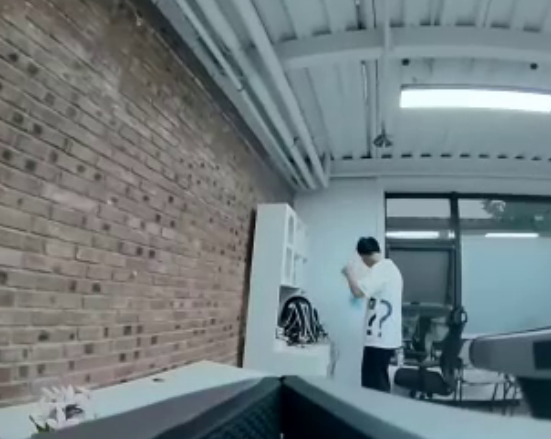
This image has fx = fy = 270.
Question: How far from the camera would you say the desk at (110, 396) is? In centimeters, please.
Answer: about 80.2 cm

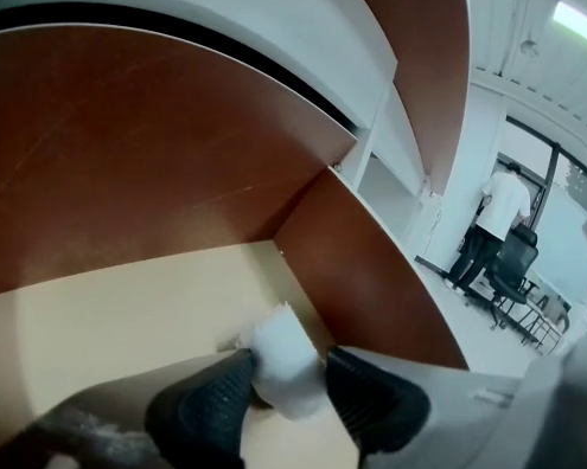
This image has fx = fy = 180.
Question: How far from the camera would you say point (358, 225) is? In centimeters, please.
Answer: about 13.7 cm

